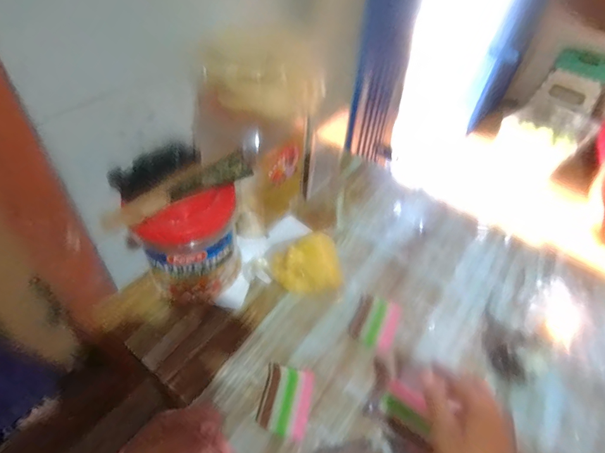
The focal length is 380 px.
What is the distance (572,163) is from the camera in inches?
81.31

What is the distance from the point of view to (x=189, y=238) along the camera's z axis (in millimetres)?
485

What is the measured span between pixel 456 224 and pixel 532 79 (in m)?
2.12

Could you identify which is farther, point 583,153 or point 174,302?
point 583,153

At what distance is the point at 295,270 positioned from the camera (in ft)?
1.94

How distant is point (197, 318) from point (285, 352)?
0.14 meters

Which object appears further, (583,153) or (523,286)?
(583,153)

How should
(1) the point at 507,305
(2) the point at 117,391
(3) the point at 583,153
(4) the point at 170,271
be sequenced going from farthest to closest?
1. (3) the point at 583,153
2. (2) the point at 117,391
3. (1) the point at 507,305
4. (4) the point at 170,271

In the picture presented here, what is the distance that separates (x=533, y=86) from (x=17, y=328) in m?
2.73

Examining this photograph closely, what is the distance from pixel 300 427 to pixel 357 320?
17.0 cm

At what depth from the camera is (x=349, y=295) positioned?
0.59m

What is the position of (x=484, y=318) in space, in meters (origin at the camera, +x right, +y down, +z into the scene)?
(0.281, 0.142, 0.584)

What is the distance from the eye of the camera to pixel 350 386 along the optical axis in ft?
1.66

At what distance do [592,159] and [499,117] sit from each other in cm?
60.4

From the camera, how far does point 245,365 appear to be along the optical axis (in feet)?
1.68

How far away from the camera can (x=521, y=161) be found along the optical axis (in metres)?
2.27

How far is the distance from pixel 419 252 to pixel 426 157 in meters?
1.87

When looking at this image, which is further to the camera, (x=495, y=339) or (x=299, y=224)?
(x=299, y=224)

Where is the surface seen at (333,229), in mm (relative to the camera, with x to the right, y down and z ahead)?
(57, 5, 695)

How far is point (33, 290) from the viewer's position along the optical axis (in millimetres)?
629

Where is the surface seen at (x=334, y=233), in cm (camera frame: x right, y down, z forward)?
(5.7, 1.2, 68.1)

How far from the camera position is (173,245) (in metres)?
0.48

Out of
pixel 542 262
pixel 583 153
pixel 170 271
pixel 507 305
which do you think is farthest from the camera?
pixel 583 153
